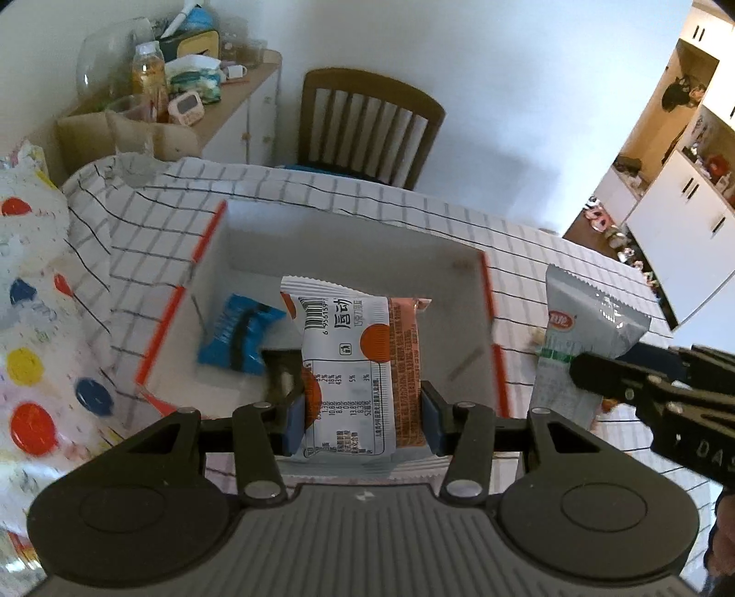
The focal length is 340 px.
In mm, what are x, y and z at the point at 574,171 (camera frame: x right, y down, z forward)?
(803, -511, 1060)

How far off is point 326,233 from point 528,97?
3.209ft

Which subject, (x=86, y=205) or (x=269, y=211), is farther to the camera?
(x=86, y=205)

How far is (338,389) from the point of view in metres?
0.13

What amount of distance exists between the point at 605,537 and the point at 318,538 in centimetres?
5.0

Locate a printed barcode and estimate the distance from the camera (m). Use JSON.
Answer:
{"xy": [314, 314], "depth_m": 0.139}

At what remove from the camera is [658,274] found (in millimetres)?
1701

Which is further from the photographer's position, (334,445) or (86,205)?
(86,205)

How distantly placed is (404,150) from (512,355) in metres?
0.80

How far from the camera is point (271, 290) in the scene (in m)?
0.38

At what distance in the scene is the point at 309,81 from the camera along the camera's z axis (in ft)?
2.82

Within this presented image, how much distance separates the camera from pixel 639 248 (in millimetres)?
1911

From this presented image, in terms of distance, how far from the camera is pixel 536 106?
885mm

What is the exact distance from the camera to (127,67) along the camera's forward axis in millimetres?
391

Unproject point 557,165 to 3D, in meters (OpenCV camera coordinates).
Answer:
(0.716, -0.520, 1.052)

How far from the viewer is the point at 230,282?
1.215 feet

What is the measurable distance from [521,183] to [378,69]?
0.67 metres
